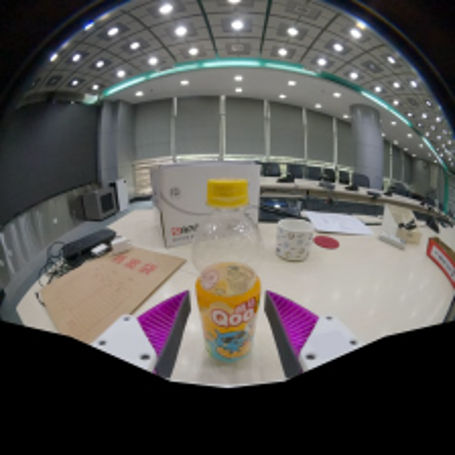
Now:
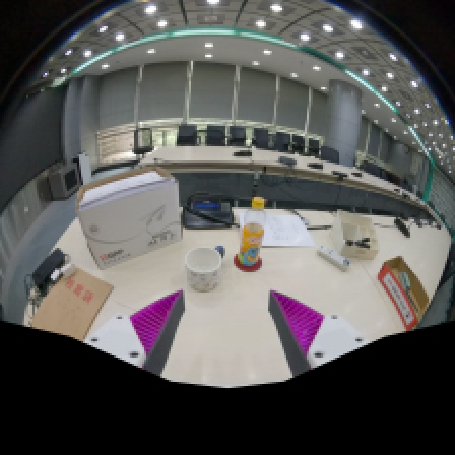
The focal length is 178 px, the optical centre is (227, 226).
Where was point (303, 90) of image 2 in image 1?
[328, 120]
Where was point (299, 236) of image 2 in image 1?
[360, 228]
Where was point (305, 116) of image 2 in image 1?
[333, 148]
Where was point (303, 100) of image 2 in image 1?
[329, 131]
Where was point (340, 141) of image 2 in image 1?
[367, 167]
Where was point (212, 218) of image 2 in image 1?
[283, 212]
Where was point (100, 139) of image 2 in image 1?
[137, 169]
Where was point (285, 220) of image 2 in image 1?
[345, 218]
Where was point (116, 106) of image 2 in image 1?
[153, 138]
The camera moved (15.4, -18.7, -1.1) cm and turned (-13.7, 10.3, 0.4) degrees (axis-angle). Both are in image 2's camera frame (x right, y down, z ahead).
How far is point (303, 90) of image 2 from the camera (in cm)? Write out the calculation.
Match in image 1: (328, 120)
Lens distortion: too large to triangulate
Estimated depth ≈ 422.2 cm
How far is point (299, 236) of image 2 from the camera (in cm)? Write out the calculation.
Match in image 1: (360, 228)
Lens distortion: too large to triangulate
Estimated depth ≈ 67.3 cm
